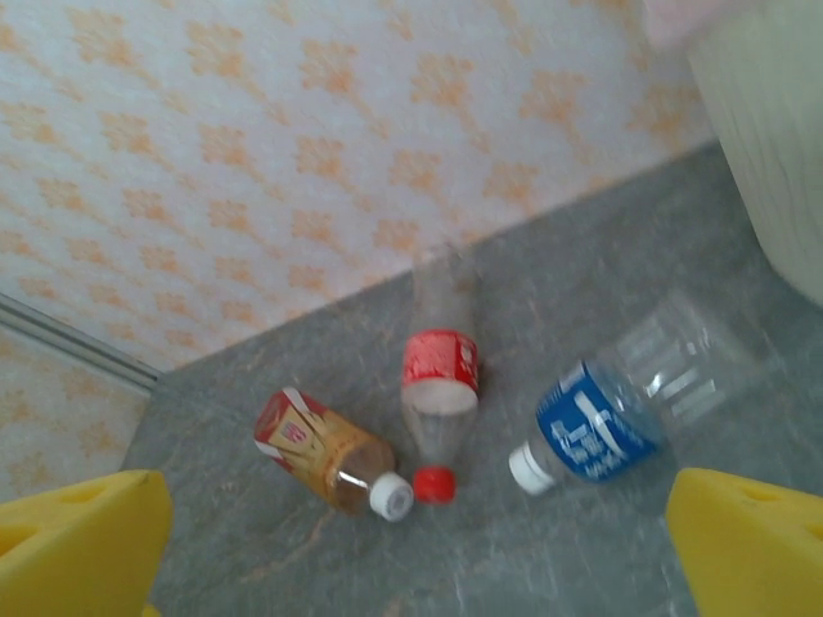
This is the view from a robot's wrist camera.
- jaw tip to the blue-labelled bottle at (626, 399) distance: 22 centimeters.
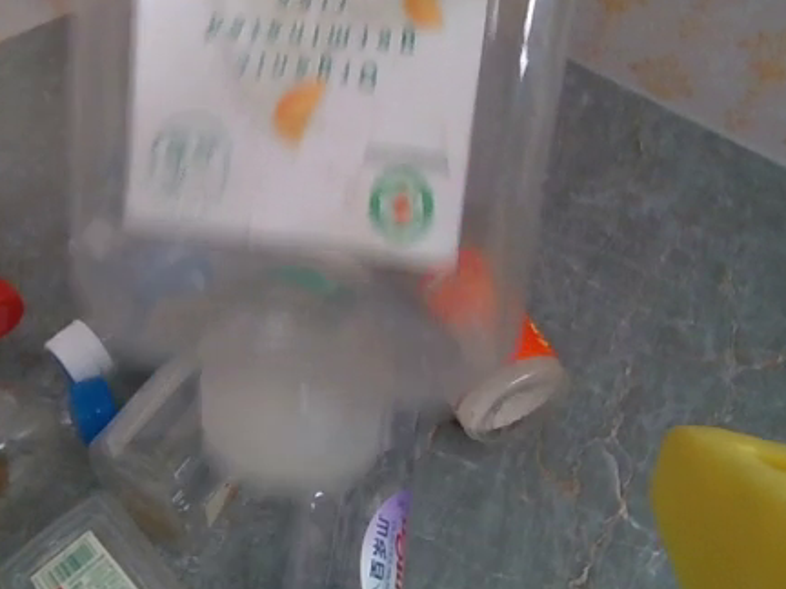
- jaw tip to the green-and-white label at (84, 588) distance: 21 centimeters.
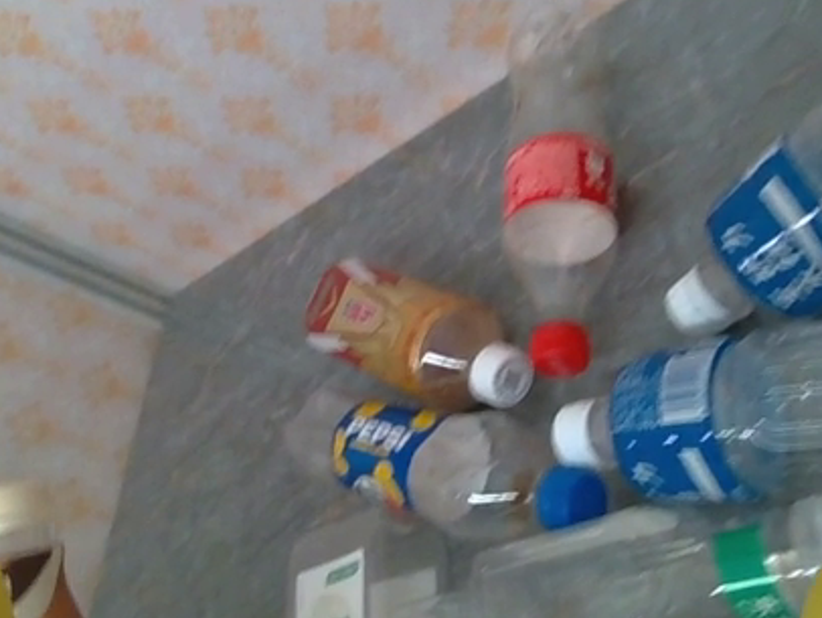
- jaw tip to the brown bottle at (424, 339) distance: 35 centimeters.
